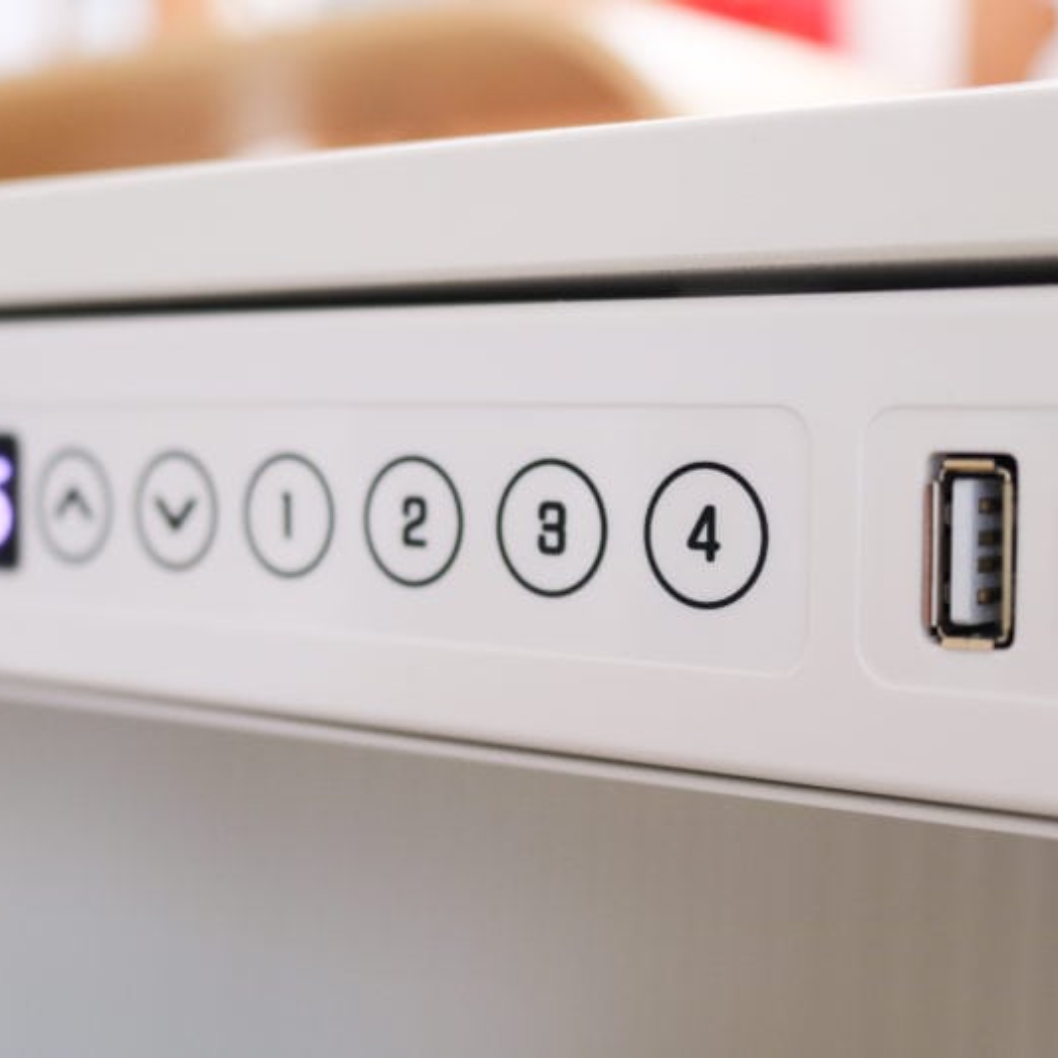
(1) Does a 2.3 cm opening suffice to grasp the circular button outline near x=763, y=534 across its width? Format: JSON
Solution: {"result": true}
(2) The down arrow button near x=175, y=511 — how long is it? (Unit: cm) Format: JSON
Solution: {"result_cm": 1.0}
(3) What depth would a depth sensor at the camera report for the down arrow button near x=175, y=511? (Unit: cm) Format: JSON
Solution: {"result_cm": 19.9}
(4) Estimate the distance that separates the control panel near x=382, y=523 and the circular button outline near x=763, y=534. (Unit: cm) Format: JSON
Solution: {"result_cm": 3.4}
